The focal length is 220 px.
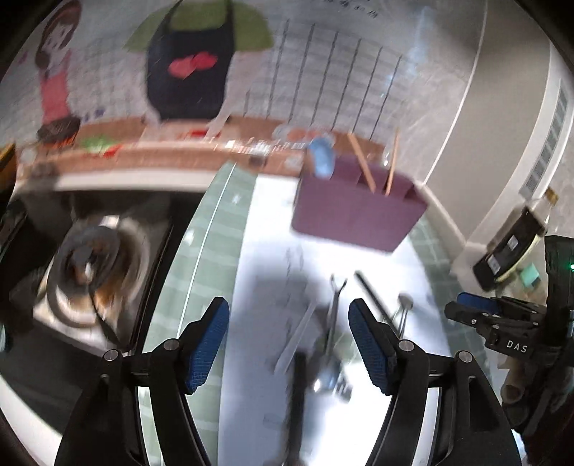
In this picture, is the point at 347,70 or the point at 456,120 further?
the point at 456,120

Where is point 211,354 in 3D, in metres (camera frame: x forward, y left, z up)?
(0.080, 0.032, -0.047)

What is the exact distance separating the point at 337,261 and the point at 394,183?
0.531 ft

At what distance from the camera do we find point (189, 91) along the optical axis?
0.960 ft

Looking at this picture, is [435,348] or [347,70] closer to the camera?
[435,348]

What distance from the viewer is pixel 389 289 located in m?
0.288

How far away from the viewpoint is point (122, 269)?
209 millimetres

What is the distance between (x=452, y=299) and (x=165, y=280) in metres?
0.427

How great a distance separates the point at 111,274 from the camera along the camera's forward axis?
0.610 ft

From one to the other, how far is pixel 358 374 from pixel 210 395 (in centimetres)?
15.3

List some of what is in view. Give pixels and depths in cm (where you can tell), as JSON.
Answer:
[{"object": "blue spatula", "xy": [322, 158], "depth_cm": 29.6}, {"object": "purple utensil holder", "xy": [353, 212], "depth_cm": 28.3}, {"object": "white mat", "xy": [359, 423], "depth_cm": 15.9}, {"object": "stove", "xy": [93, 265]}, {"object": "dark bottle", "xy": [509, 244]}]

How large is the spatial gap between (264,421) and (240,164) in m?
0.405

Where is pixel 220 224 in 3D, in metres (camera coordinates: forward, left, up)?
(0.296, 0.093, 0.024)

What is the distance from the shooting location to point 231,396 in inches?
6.42

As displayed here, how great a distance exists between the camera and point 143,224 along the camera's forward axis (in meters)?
0.265

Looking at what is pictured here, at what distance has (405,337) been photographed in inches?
9.38

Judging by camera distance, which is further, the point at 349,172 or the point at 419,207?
the point at 349,172

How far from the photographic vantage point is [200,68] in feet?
0.866
